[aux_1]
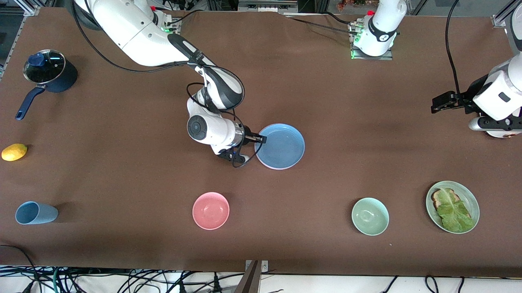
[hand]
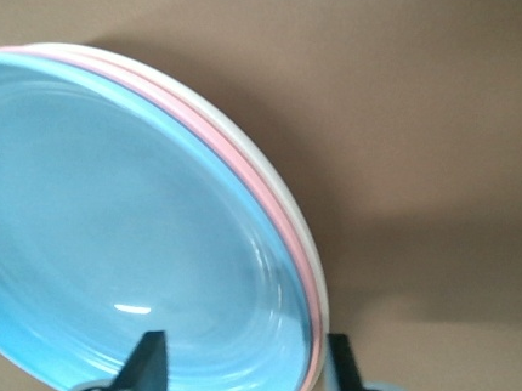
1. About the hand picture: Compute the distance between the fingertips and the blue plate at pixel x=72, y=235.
10.0cm
